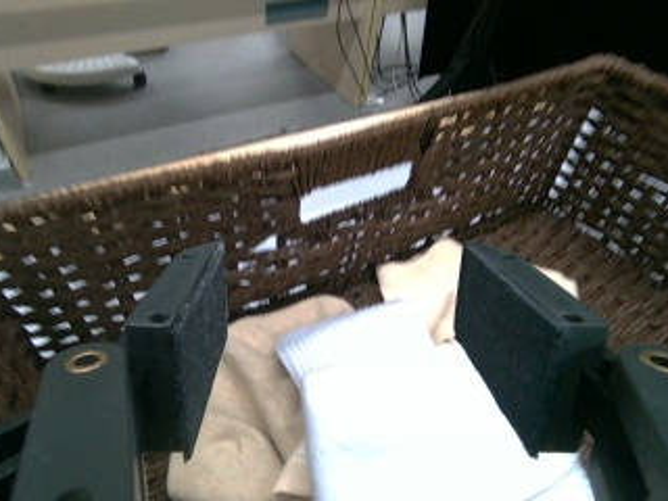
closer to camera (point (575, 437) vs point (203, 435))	point (575, 437)
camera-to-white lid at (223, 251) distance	white lid not found
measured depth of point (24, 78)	169.1 cm
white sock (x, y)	(416, 418)
